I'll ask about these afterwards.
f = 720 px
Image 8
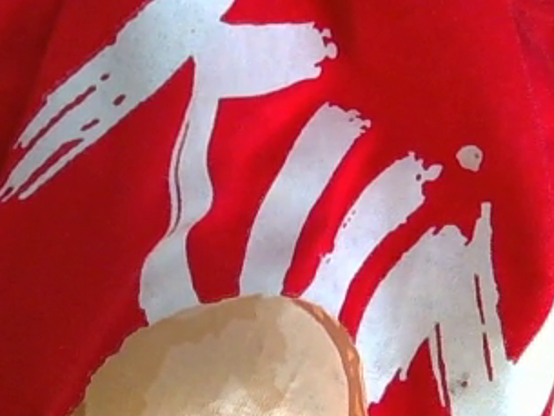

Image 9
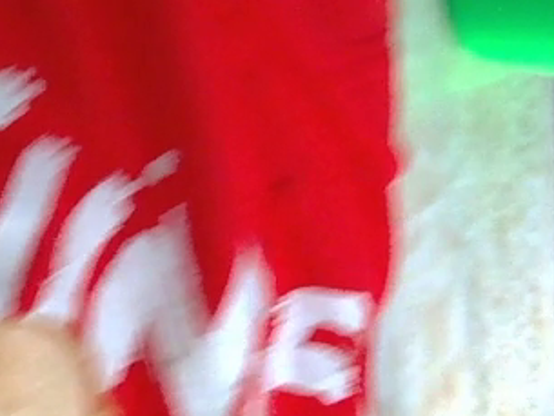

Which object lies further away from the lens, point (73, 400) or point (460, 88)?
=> Point (460, 88).
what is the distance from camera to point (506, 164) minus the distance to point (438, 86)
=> 10.4 cm.
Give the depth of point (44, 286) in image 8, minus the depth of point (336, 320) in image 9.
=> -13.8 cm.
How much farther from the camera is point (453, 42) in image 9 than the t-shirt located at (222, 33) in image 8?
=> 30.1 cm.
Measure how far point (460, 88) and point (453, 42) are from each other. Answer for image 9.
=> 2.7 cm.
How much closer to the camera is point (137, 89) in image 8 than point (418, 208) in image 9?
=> 27.3 cm.
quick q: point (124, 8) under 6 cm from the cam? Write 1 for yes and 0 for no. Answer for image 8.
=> 0
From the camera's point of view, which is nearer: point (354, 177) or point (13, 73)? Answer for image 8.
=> Point (13, 73).
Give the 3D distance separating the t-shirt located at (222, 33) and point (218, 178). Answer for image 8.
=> 2.2 cm.
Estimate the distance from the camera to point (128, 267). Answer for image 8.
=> 9.5 cm.
